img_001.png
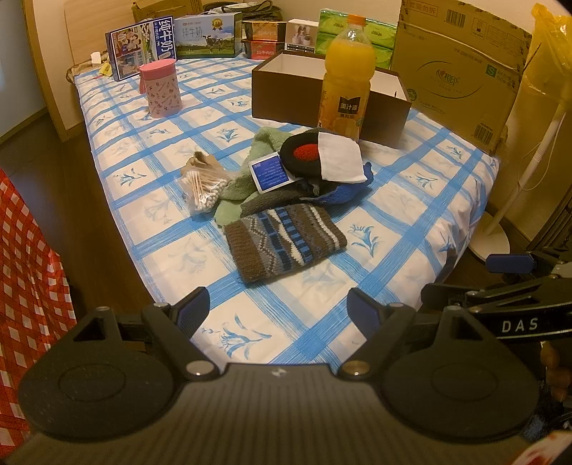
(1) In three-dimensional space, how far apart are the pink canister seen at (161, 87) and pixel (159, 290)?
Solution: I'd say 49.0 cm.
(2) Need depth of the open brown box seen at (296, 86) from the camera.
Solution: It's 50.0 cm away.
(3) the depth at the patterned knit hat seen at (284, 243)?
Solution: The patterned knit hat seen at (284, 243) sits about 33.6 cm away.
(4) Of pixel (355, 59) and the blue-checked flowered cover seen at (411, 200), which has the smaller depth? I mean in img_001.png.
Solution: The closer one is pixel (355, 59).
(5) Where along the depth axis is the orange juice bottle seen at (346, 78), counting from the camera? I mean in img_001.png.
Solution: That's 38.3 cm.
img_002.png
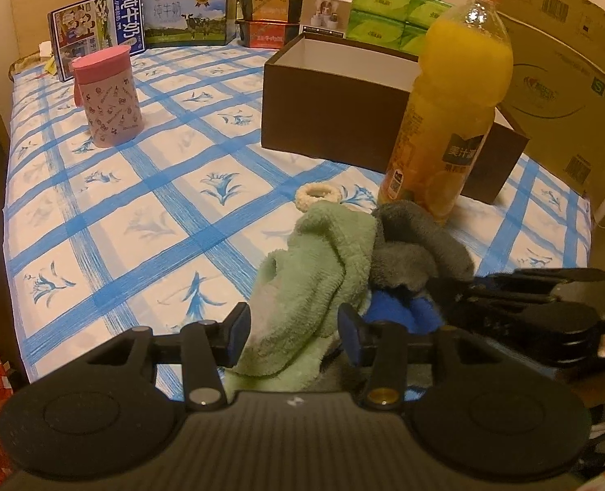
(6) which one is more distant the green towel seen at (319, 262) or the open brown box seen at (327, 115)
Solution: It would be the open brown box.
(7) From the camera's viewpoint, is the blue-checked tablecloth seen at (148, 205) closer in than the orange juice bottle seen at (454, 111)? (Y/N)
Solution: N.
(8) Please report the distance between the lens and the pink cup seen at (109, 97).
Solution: Depth: 31.8 cm.
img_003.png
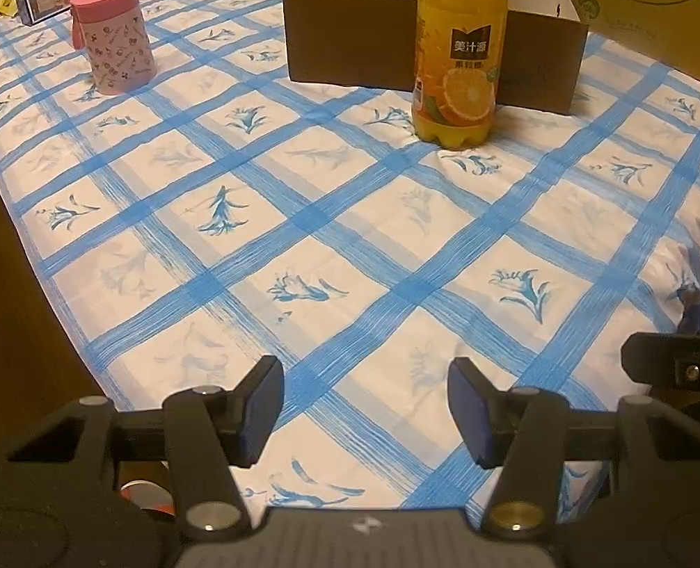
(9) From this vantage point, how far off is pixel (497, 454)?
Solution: About 9.5 cm.
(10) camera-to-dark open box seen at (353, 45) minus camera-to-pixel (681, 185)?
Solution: Something like 8.8 cm.
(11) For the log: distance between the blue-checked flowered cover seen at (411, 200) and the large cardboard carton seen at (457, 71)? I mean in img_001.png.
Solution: I get 47.5 cm.
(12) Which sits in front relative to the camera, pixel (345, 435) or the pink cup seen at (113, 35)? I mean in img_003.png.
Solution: pixel (345, 435)
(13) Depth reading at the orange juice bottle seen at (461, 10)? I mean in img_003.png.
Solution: Around 40.4 cm.
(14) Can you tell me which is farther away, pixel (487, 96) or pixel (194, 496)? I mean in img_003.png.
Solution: The more distant is pixel (487, 96).
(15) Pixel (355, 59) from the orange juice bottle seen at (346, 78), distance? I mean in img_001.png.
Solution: Straight line: 3.8 cm.
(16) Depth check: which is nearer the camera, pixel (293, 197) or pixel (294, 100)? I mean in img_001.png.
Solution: I'd say pixel (293, 197).
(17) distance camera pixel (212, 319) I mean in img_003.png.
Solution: Looks like 37.3 cm.
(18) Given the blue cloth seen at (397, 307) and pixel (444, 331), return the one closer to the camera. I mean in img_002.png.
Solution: Pixel (444, 331) is closer.
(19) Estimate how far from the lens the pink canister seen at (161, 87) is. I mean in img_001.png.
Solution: The camera is 53.2 cm from the pink canister seen at (161, 87).
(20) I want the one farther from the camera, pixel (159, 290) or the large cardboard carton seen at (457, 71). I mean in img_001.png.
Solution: The large cardboard carton seen at (457, 71) is the more distant one.
